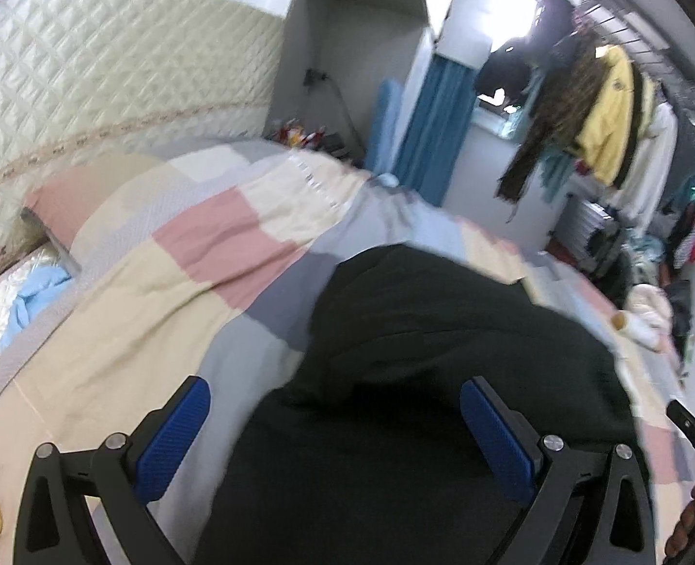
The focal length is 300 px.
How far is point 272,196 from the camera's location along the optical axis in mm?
514

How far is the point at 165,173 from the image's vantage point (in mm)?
402

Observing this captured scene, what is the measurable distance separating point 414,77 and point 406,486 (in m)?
1.541

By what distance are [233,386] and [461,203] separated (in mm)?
2175

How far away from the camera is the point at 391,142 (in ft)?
3.622

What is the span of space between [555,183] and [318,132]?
1.343m

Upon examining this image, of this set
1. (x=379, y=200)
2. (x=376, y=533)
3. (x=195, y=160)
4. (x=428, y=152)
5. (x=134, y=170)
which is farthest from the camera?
(x=428, y=152)

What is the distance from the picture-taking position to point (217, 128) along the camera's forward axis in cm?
70.1

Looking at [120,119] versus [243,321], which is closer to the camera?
[243,321]

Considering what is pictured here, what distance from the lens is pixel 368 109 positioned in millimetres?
1160

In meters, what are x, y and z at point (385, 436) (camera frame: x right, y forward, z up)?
(0.031, 0.213, -0.122)

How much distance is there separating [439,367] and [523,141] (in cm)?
141.9

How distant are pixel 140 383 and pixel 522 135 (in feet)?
5.438

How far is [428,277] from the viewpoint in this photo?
0.244 metres

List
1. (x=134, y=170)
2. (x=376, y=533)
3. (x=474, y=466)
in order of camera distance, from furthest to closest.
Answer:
(x=134, y=170), (x=474, y=466), (x=376, y=533)

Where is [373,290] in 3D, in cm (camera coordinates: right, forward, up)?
(2.2, 24.6, -0.6)

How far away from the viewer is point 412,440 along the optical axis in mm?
213

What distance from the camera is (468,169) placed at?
1927mm

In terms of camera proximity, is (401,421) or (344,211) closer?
(401,421)

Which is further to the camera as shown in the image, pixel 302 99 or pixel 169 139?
pixel 302 99

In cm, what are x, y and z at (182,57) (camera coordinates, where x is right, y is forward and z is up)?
(-36.0, 44.8, 51.2)

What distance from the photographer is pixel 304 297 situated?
1.286 ft

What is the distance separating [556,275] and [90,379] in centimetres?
101.8
